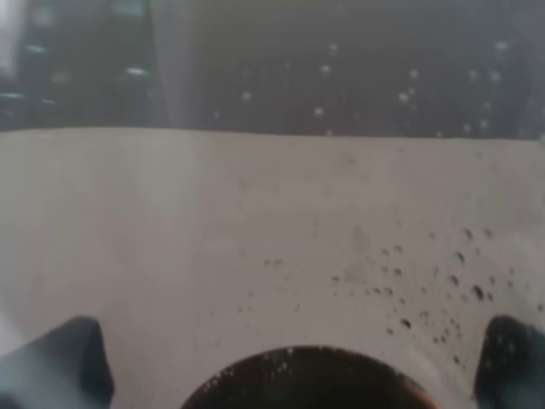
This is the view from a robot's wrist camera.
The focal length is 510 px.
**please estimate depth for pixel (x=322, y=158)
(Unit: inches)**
13.2 inches

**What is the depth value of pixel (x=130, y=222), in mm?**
295 millimetres

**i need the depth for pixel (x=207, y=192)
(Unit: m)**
0.313 metres

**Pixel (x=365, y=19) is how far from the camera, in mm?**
428 millimetres

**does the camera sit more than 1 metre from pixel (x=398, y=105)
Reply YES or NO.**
NO

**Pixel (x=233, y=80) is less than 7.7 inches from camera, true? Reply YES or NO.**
NO

